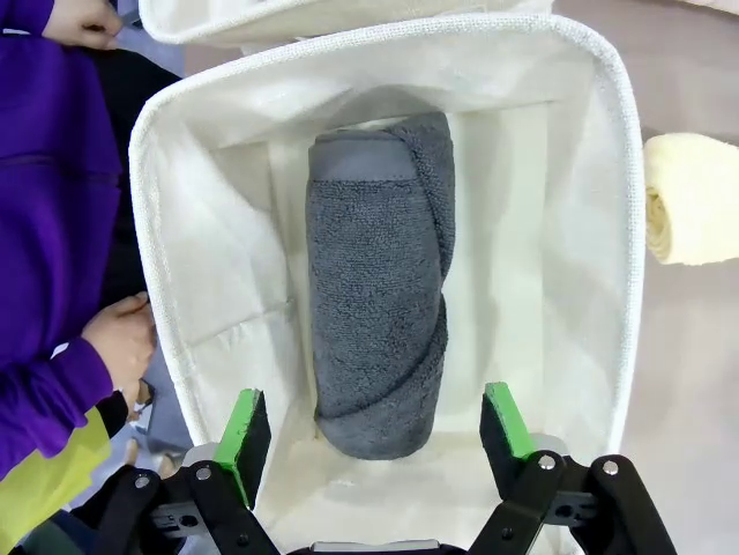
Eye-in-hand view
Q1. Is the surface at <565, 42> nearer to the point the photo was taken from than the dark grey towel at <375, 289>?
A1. yes

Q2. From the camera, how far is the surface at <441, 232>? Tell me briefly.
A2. Relative to the camera, the surface at <441, 232> sits at a depth of 9.0 inches.

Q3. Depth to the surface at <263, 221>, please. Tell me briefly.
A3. Along the camera's viewing axis, the surface at <263, 221> is 10.6 inches out.

